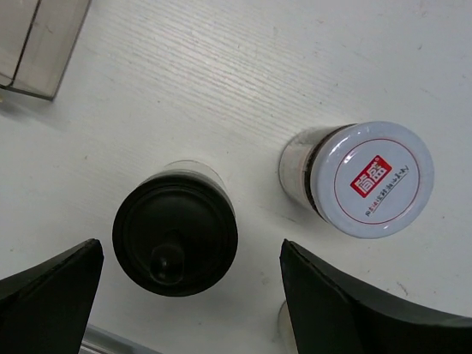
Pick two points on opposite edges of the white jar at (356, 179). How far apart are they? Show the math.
Physical size ≈ 5.8 cm
Edge pixels: (356, 124), (356, 237)
Apparent size = 237 - 124 = 113 px
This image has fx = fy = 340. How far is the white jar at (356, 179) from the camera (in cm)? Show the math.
Distance = focal length * physical size / apparent size = 340 * 5.8 / 113 = 17.5 cm
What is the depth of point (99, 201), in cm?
27.0
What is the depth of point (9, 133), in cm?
26.0
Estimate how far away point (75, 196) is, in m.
0.269
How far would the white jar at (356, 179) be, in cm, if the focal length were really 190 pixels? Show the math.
Distance = focal length * physical size / apparent size = 190 * 5.8 / 113 = 9.8 cm
